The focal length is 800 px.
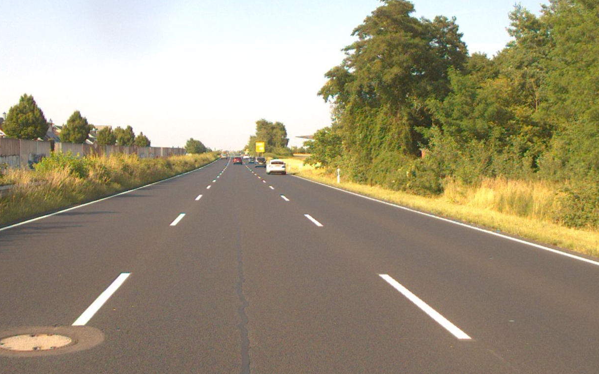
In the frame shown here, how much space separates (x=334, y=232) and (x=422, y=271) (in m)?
5.80

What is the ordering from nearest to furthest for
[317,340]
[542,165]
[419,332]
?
[317,340]
[419,332]
[542,165]

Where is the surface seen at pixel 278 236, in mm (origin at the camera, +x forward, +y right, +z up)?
(15959, -429, -949)

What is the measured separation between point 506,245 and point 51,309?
9.53 meters

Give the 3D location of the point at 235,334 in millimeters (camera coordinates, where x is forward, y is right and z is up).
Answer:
(7109, -572, -1250)

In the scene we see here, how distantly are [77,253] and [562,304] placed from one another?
24.8ft

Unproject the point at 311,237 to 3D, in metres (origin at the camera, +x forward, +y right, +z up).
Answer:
(16.36, 0.24, -0.98)

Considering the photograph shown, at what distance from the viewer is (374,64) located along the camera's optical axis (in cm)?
5580

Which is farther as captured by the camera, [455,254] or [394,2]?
[394,2]

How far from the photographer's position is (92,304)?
8392 mm

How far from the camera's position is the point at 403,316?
317 inches

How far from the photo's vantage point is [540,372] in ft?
19.9

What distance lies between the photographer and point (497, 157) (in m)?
41.8

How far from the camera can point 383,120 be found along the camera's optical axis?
54.5 m

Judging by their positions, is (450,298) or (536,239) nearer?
(450,298)

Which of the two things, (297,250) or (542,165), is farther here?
(542,165)

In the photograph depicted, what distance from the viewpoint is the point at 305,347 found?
263 inches

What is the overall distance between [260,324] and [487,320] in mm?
2231

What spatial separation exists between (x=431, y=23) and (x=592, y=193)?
3414 cm

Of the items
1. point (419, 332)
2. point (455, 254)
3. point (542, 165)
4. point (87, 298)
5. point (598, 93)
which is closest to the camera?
point (419, 332)

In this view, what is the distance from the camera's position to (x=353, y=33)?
56938 mm

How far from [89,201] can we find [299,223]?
11.4 meters

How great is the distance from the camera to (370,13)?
5028 cm
